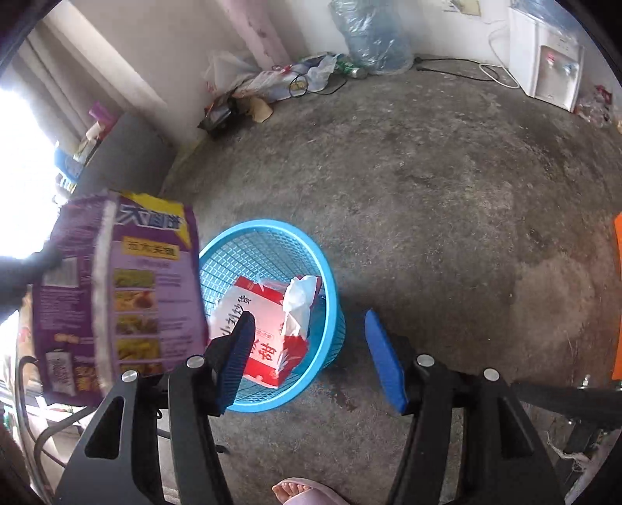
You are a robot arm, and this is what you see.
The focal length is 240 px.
### Distance, the spot at column 296, row 222 to the spot at column 331, row 345? (Unit: centimetres) Number only.
39.3

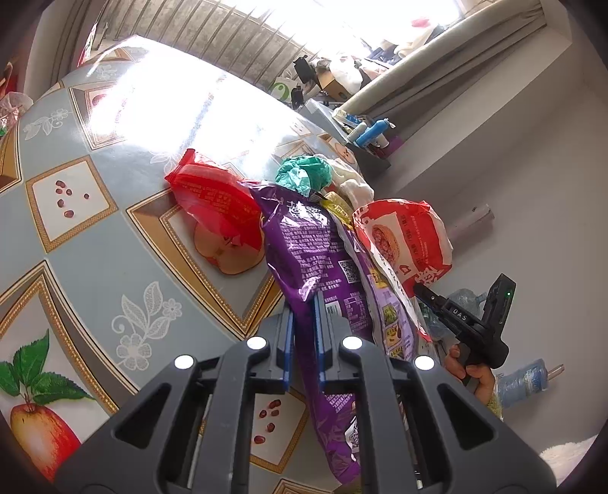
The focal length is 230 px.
### Distance, the spot at column 251, row 65 to the spot at column 478, row 149? (Unit: centimetres) Number only.
199.9

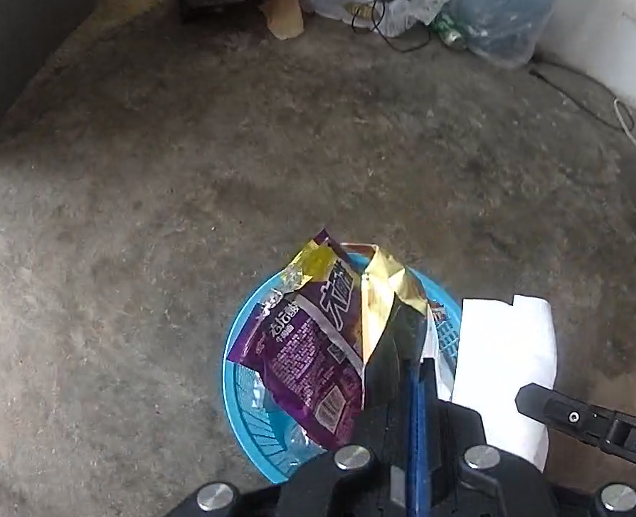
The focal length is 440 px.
### Distance, the spot at column 567, row 438 to the spot at column 259, row 220? (Unit: centimetres) Number only.
61.4

